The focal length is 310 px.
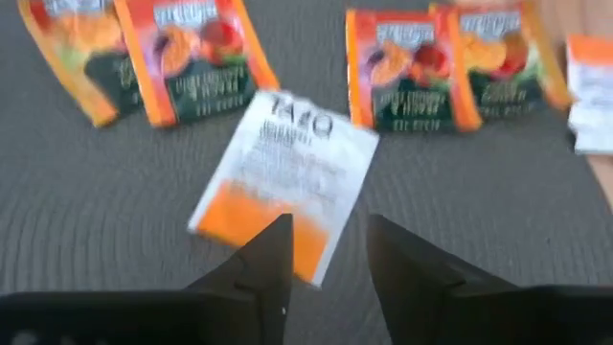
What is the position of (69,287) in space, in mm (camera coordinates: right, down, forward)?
(-95, 46, 125)

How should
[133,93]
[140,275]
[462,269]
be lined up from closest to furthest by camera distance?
[462,269], [140,275], [133,93]

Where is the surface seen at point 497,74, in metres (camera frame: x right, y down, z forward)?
(0.106, -0.055, 0.169)

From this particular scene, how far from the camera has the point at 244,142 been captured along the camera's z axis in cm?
14.8

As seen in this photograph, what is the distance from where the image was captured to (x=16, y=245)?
0.129m

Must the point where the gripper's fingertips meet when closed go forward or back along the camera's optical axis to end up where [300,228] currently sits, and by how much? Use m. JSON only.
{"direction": "forward", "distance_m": 0.028}

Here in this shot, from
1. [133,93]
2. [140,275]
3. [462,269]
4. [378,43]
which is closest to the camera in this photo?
[462,269]

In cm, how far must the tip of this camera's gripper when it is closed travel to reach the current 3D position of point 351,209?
3.5

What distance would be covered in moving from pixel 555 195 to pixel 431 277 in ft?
0.438

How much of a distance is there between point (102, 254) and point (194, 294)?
121 mm

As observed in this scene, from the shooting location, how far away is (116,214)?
0.445 feet

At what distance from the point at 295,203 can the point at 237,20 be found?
0.349 ft

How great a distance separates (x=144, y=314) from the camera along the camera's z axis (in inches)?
1.36

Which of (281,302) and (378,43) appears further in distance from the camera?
(378,43)

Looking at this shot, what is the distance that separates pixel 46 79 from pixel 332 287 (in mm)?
173

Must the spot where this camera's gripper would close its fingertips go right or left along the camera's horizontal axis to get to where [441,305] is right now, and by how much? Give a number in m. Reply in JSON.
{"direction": "right", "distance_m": 0.017}

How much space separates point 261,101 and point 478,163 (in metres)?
0.114

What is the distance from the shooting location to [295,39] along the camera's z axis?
17.2 centimetres

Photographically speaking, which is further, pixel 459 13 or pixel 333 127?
pixel 459 13

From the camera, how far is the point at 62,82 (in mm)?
147

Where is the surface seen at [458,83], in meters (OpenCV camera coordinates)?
(0.083, -0.048, 0.166)

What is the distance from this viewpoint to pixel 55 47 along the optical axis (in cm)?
15.3

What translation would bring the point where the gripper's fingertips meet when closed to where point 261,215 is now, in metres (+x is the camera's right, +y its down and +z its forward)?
(-0.029, -0.001, 0.028)

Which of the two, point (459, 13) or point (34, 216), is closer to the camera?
point (34, 216)

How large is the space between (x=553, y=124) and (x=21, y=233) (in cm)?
26.3

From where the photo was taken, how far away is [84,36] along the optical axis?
0.156 metres

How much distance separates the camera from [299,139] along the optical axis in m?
0.151
